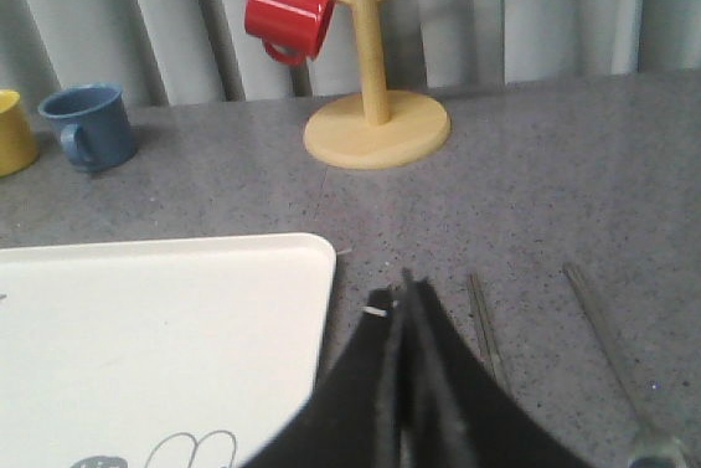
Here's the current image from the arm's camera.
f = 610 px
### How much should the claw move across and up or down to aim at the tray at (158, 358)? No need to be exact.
6 inches left, then 7 inches down.

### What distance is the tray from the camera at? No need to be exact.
15 inches.

